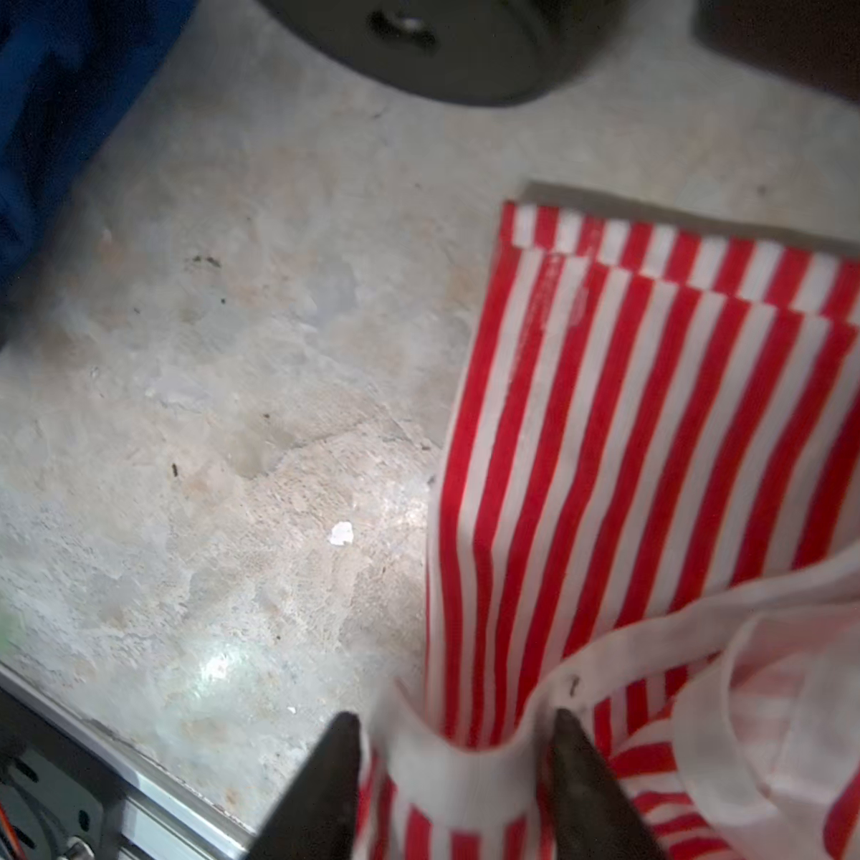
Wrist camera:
Lateral offset direction of the red-and-white striped garment located at (785, 539) relative to the TCP: left or right?
Right.
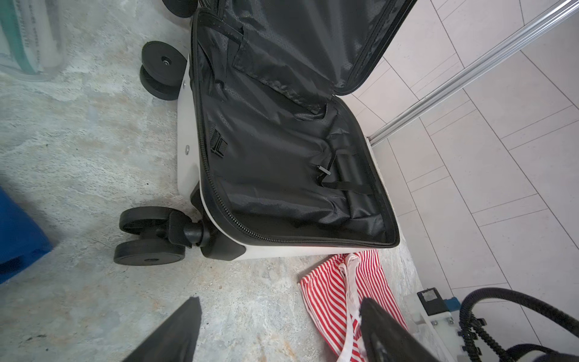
Lateral offset direction of the wheel located at (149, 252) relative to the TCP: left or right?
Left.
